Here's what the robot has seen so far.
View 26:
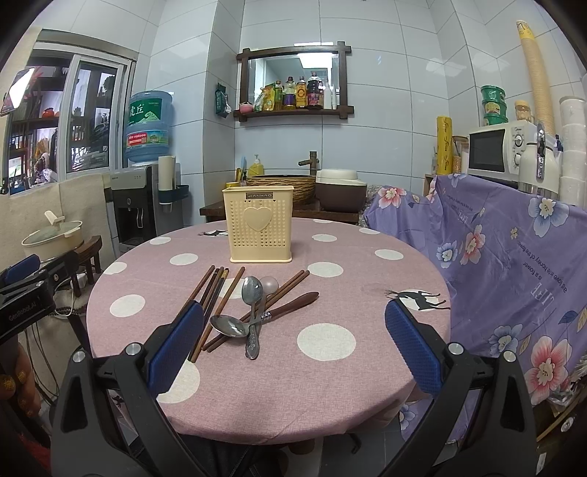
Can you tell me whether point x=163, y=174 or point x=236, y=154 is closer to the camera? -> Looks like point x=163, y=174.
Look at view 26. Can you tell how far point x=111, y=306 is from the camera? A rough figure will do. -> About 11 inches.
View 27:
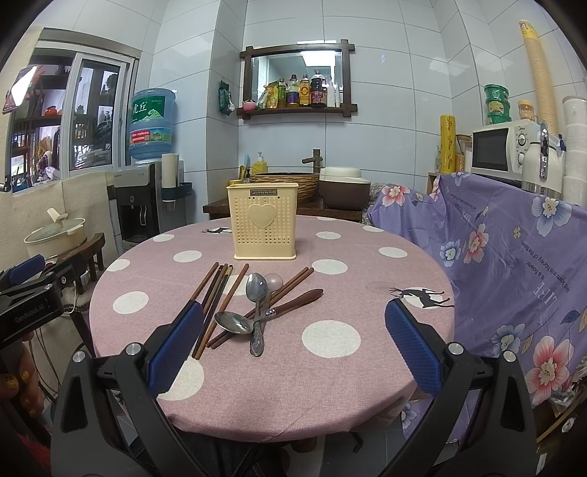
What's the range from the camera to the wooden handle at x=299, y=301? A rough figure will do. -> Roughly 13 inches from the viewpoint.
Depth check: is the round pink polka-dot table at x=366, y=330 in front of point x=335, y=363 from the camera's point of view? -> No.
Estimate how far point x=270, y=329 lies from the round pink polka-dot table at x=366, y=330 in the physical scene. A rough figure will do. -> I get 5 inches.
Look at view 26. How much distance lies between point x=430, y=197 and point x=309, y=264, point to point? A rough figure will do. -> The distance is about 37 inches.
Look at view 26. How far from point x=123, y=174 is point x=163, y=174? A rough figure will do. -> About 10 inches.
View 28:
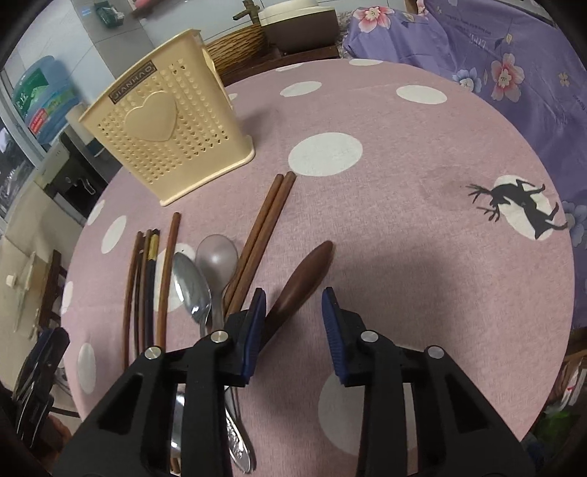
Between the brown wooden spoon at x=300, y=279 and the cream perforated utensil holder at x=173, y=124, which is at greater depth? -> The cream perforated utensil holder is the farther one.
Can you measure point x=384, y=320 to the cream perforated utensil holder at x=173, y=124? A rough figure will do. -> roughly 9 inches
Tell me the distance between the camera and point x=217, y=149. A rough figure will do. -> Its depth is about 8 inches.
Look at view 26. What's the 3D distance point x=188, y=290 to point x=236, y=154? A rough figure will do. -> I get 51 inches.
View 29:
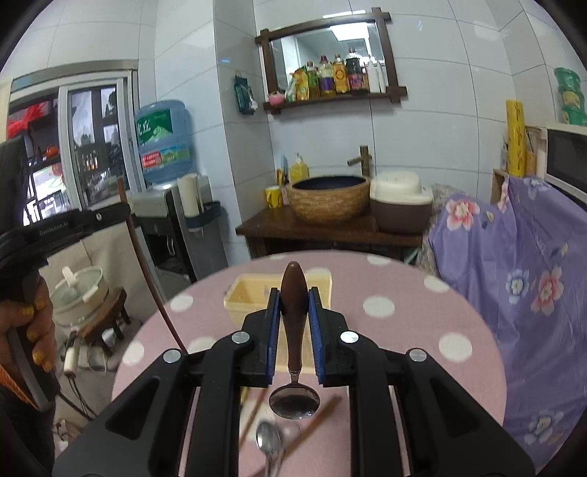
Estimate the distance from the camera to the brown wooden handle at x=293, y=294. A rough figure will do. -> The depth is 4 inches.
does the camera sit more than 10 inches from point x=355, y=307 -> Yes.
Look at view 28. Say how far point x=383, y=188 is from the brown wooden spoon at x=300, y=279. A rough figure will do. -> Around 4 inches.
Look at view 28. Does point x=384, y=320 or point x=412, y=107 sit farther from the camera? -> The farther one is point x=412, y=107.
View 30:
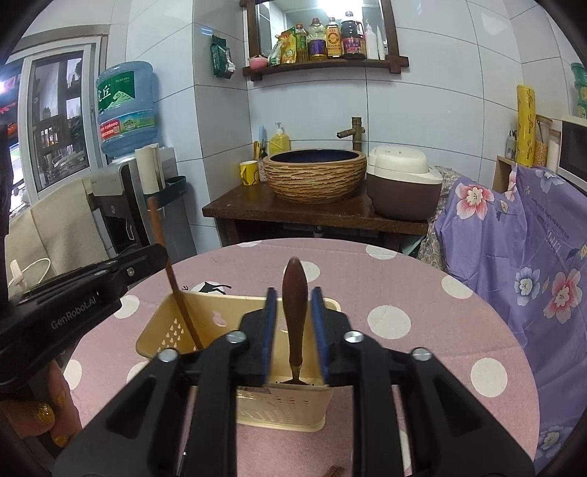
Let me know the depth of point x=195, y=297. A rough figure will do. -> 7 inches from the camera.
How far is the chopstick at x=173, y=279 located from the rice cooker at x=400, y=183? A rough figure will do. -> The distance is about 22 inches.
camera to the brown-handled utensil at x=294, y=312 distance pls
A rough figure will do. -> 5 inches, roughly.
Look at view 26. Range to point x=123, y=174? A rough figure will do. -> 34 inches or so.
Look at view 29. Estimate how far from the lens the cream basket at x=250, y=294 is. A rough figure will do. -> 14 inches or so.
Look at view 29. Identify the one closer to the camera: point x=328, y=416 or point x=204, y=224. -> Point x=328, y=416 is the nearer one.
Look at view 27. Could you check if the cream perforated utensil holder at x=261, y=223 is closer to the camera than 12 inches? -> No.
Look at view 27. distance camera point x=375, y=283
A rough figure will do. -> It's about 15 inches away.
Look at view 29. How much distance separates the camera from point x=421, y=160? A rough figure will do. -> 39 inches from the camera.
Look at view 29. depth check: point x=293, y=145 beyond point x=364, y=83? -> Yes.
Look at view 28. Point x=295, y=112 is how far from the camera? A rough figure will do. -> The depth is 11 inches.
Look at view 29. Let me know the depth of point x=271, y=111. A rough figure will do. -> It's about 46 inches away.
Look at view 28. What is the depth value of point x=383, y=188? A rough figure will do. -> Around 6 inches.
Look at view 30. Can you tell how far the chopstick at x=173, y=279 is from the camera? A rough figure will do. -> Its depth is about 7 inches.
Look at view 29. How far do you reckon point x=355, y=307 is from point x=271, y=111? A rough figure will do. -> The distance is about 46 inches.
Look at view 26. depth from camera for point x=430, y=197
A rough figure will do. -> Around 41 inches.
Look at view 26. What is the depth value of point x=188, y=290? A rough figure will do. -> 14 inches, roughly.
